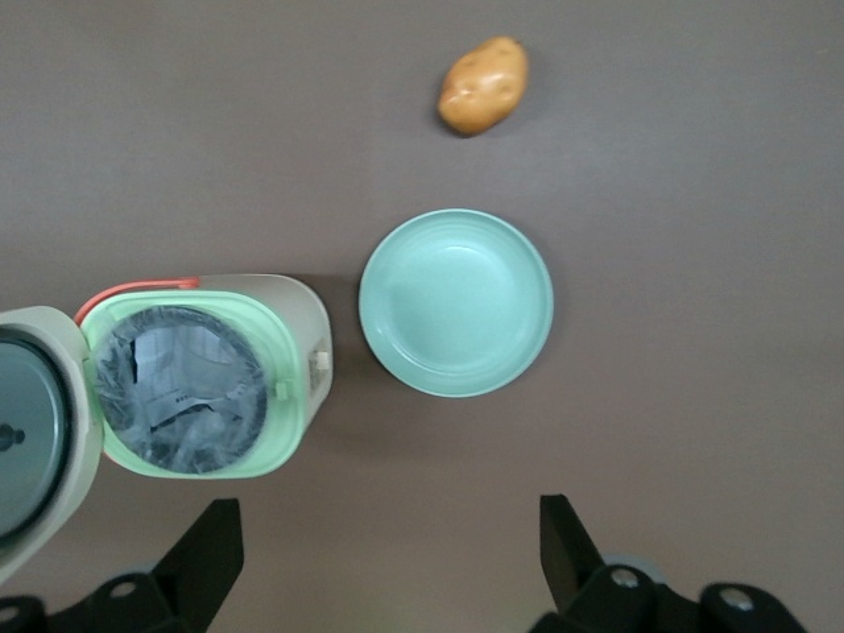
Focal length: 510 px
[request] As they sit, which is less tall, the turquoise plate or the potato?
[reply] the turquoise plate
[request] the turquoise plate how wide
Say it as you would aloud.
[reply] twenty centimetres
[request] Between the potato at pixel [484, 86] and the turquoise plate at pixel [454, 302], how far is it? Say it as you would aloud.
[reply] twenty-one centimetres
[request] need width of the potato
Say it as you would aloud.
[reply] seven centimetres
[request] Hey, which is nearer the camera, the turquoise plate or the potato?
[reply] the potato
